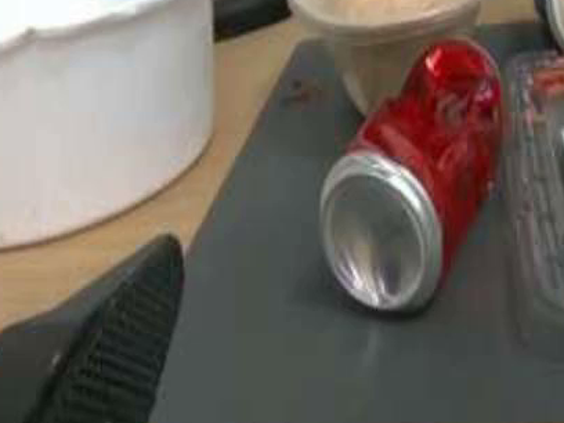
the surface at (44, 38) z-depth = 0.34 meters
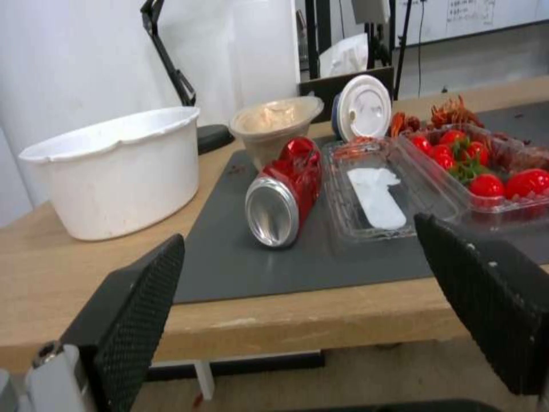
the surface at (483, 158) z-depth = 0.31 meters
